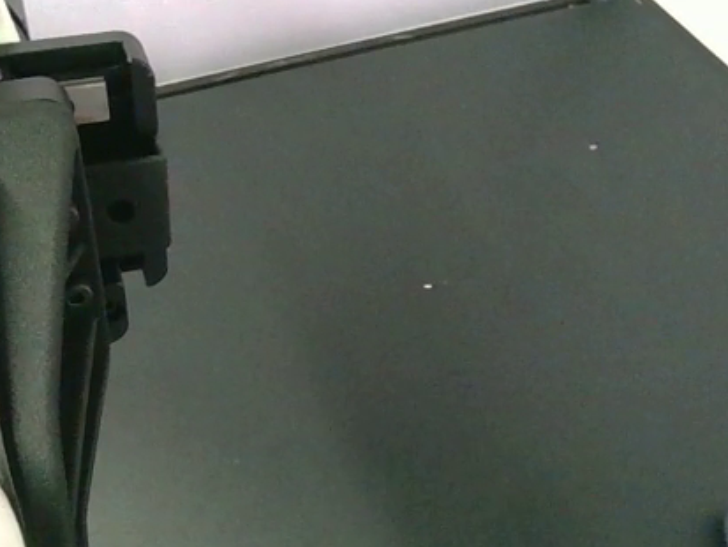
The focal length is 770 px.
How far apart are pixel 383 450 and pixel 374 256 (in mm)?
160

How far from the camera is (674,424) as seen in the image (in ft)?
1.800

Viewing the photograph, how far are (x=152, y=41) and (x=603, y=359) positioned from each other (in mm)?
494

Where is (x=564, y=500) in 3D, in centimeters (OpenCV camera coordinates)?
(12.5, 14.3, 50.7)

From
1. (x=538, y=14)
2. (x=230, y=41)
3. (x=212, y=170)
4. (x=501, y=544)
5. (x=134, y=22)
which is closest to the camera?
(x=501, y=544)

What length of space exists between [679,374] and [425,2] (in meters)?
0.482

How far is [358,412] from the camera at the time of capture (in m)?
0.525

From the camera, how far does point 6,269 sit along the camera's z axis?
114mm

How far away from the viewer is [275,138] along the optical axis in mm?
672

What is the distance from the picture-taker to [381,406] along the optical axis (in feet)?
1.737

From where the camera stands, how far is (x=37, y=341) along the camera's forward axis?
114 millimetres

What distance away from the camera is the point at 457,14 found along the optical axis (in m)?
0.878

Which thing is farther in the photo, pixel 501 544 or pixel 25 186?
pixel 501 544

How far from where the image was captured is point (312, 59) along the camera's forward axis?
74.4 centimetres

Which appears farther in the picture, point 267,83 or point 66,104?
point 267,83

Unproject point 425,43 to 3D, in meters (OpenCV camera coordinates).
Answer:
(0.060, -0.233, 0.775)

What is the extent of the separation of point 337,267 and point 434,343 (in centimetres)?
9.5
